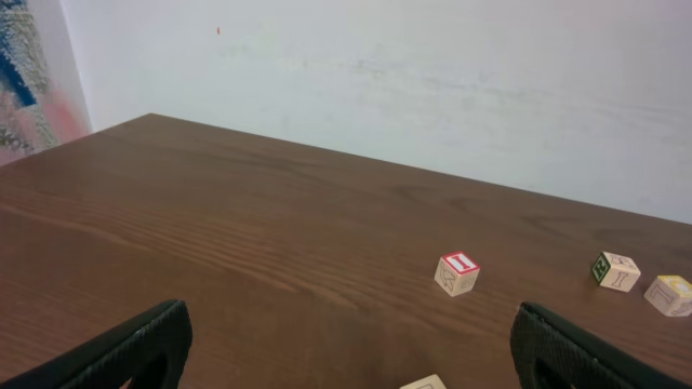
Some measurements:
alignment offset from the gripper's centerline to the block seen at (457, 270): 108mm to the right, then 148mm down
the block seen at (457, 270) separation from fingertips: 278mm
